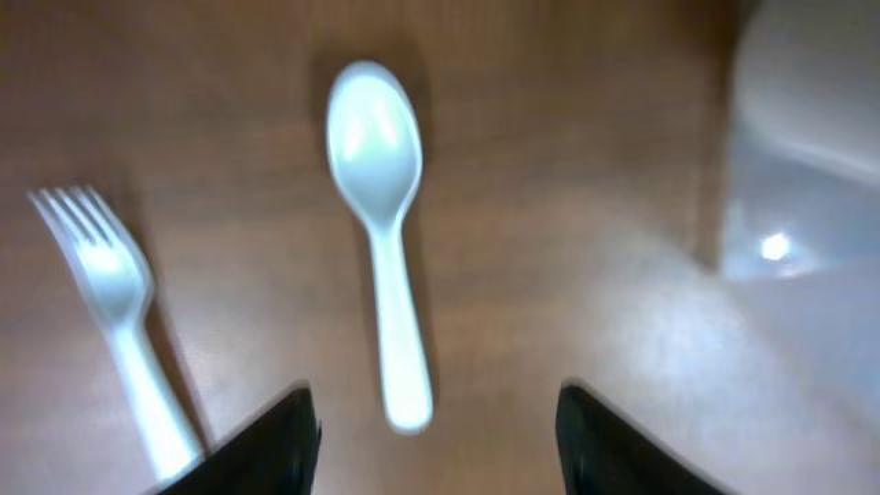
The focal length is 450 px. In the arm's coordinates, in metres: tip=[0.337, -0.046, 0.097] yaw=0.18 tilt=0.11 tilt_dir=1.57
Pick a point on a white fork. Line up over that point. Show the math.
White fork: at (102, 252)
Where the gripper would land: (434, 240)
Error right in the picture: about -0.144 m
Error up in the picture: about -0.004 m
Picture right, in the arm's axes = (cos(yaw), sin(yaw)) = (cos(0.18), sin(0.18)) = (0.984, 0.179)
Picture up, in the arm's axes = (-sin(yaw), cos(yaw)) = (-0.179, 0.984)
Move = error right * picture right + error up * picture up = -0.144 * (0.984, 0.179) + (-0.004) * (-0.179, 0.984) = (-0.141, -0.030) m
Goal = tip + move = (0.337, -0.046) + (-0.141, -0.030) = (0.196, -0.076) m
Distance to move = sqrt((-0.141)^2 + (-0.030)^2) = 0.144 m
Lined up to begin with (within 0.02 m)? 0.144 >= 0.02, so no
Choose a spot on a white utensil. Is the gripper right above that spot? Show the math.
White utensil: at (374, 142)
Where the gripper would land: (434, 240)
Error right in the picture: about -0.023 m
Error up in the picture: about 0.043 m
Picture right, in the arm's axes = (cos(yaw), sin(yaw)) = (cos(0.18), sin(0.18)) = (0.984, 0.179)
Picture up, in the arm's axes = (-sin(yaw), cos(yaw)) = (-0.179, 0.984)
Move = error right * picture right + error up * picture up = -0.023 * (0.984, 0.179) + 0.043 * (-0.179, 0.984) = (-0.030, 0.038) m
Goal = tip + move = (0.337, -0.046) + (-0.030, 0.038) = (0.307, -0.008) m
Distance to move = sqrt((-0.030)^2 + 0.038^2) = 0.048 m
Lined up (within 0.02 m)? 0.048 >= 0.02, so no
